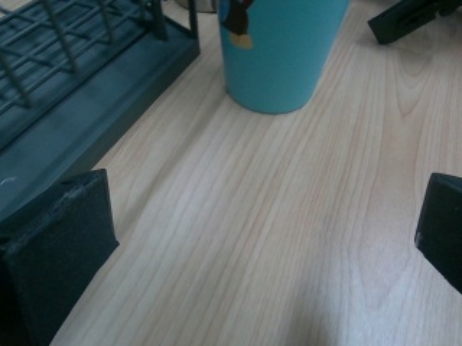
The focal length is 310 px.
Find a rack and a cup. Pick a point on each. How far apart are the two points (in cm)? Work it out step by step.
Rack: at (38, 108), depth ≈ 16.0 cm
Cup: at (279, 49), depth ≈ 16.0 cm
Offset across the image ≈ 12.8 cm
Depth offset = 16.0 - 16.0 = 0.0 cm
Distance = sqrt(offset across the image^2 + depth offset^2) = sqrt(12.8^2 + 0.0^2) = 12.8 cm
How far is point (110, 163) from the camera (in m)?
0.173
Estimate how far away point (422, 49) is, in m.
0.245
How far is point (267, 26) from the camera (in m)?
0.150
